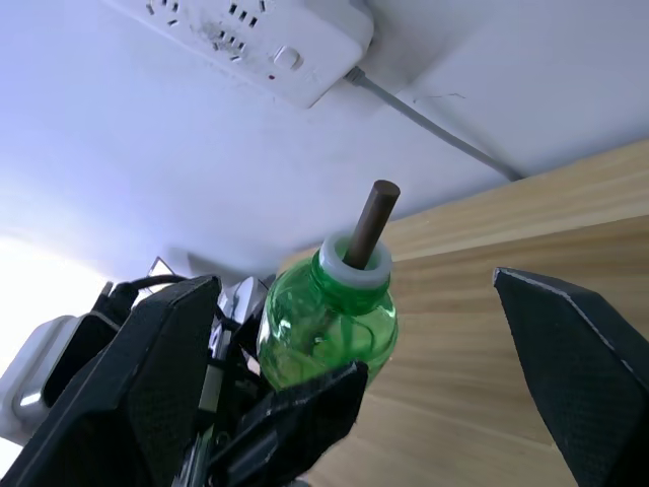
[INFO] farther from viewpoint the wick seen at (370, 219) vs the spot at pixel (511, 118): spot at pixel (511, 118)
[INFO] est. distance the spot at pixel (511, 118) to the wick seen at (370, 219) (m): 0.26
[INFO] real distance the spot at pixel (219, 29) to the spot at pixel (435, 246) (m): 0.25
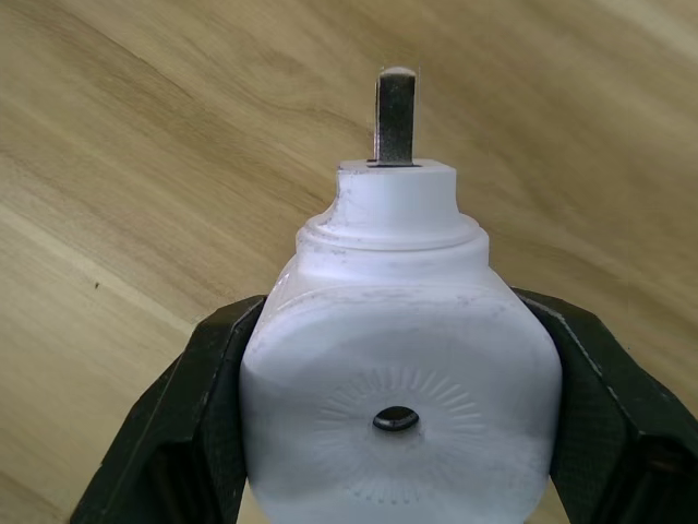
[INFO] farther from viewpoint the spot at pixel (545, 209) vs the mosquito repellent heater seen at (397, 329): spot at pixel (545, 209)
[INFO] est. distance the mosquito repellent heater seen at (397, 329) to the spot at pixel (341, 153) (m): 0.06
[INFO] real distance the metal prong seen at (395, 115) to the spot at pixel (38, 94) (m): 0.10
